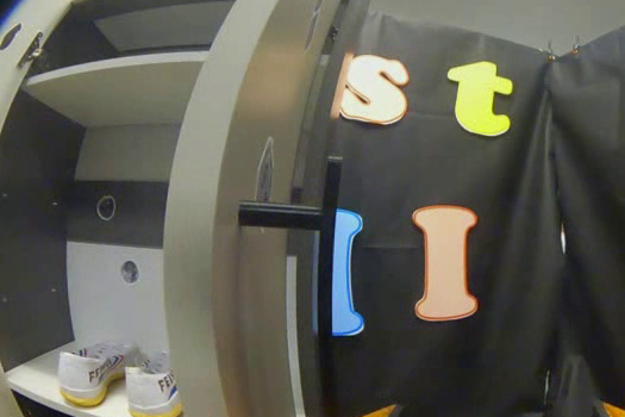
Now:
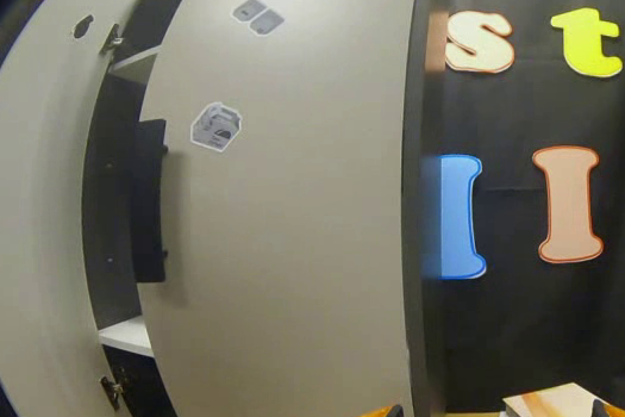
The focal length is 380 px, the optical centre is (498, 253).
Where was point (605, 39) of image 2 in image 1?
[497, 96]
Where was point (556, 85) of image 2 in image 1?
[443, 141]
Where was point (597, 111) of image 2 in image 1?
[479, 171]
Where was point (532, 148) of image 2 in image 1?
[413, 206]
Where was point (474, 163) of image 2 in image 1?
[355, 220]
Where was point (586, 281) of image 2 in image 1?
[460, 338]
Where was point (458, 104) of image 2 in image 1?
[347, 155]
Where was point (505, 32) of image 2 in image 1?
[401, 82]
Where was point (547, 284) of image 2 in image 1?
[422, 340]
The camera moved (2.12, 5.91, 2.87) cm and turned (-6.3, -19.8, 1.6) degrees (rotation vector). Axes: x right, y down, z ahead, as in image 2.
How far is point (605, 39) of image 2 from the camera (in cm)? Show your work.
In image 1: (497, 96)
Lens distortion: too large to triangulate
Depth ~ 94.7 cm
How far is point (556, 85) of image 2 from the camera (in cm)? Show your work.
In image 1: (443, 141)
Lens distortion: too large to triangulate
Depth ~ 92.3 cm
